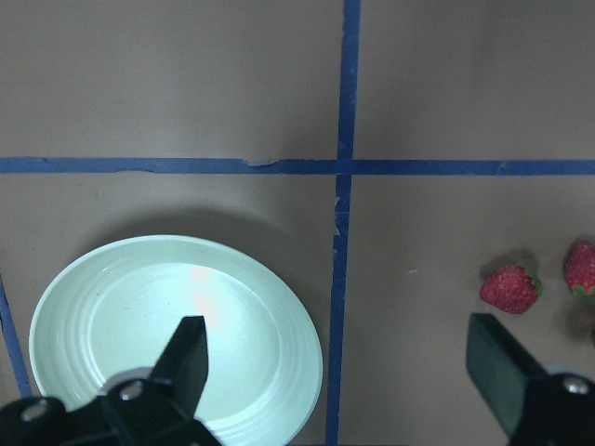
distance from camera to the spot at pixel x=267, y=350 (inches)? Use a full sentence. The distance between the lens and the spot at pixel x=267, y=350 is 12.2 inches.
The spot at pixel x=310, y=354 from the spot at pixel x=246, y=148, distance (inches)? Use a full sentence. Between the spot at pixel x=310, y=354 and the spot at pixel x=246, y=148, the distance is 5.7 inches.
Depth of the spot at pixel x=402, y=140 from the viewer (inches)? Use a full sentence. The distance from the camera to the spot at pixel x=402, y=140 comes out to 10.5 inches.
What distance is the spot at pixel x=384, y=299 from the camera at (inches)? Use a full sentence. In camera coordinates, the spot at pixel x=384, y=299 has a depth of 12.0 inches.
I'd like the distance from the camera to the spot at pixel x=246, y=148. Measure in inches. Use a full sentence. The spot at pixel x=246, y=148 is at a depth of 10.5 inches.
